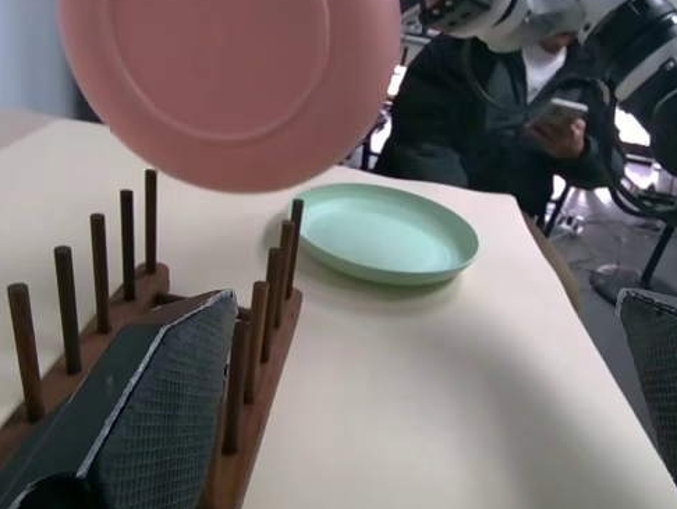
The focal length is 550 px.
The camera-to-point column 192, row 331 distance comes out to 8.3cm.
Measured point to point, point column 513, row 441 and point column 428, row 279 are 17.8cm apart.
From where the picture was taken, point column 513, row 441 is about 33.3cm away.
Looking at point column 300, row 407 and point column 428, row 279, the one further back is point column 428, row 279.
